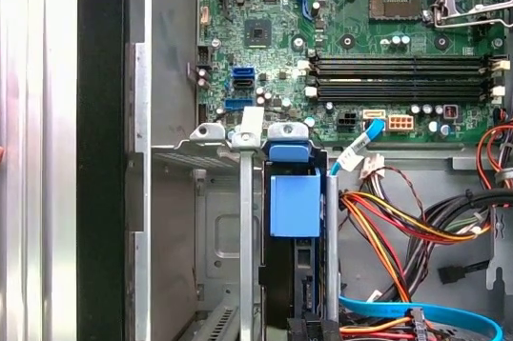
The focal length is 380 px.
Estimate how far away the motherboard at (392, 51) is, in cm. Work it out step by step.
Real size: about 24.3 cm
Endpoints: (198, 51), (505, 51)
Size in pixels = 505 - 198 = 307 px
Distance = focal length * real size / size in pixels = 380 * 24.3 / 307 = 30.1 cm
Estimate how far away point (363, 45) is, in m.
0.300
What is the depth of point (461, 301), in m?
0.314
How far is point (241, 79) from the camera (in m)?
0.296
